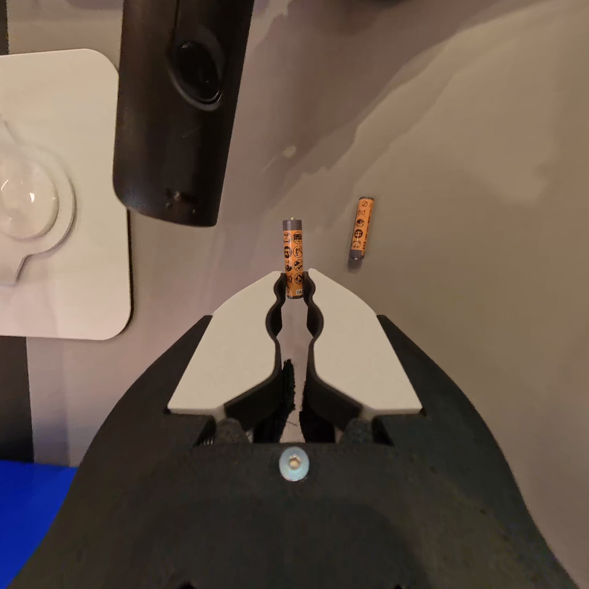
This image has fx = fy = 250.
Q1. The spot at pixel (x=47, y=7) closer than the spot at pixel (x=576, y=19)? (yes/no)
A1. No

Q2. Checking: how far is the spot at pixel (x=345, y=47) from my camera right now? Use cm.
A2. 17.4

Q3. What is the direct line distance between the spot at pixel (x=47, y=7) and the spot at pixel (x=217, y=143)? Use cm.
A3. 24.2

Q4. Estimate depth: the spot at pixel (x=354, y=365). Use cm.
A4. 7.4

Q5. Let me check the distance from the spot at pixel (x=354, y=365) to the spot at pixel (x=576, y=19). Use cm.
A5. 26.9

Q6. Estimate the camera's range to the spot at pixel (x=477, y=22). Use cm.
A6. 16.4

Q7. Which object has the greater depth, the spot at pixel (x=217, y=143) or the spot at pixel (x=89, y=12)?
A7. spot at pixel (x=89, y=12)

Q8. Estimate the true distance between the spot at pixel (x=345, y=47) and the spot at pixel (x=89, y=12). Use cm.
A8. 20.0

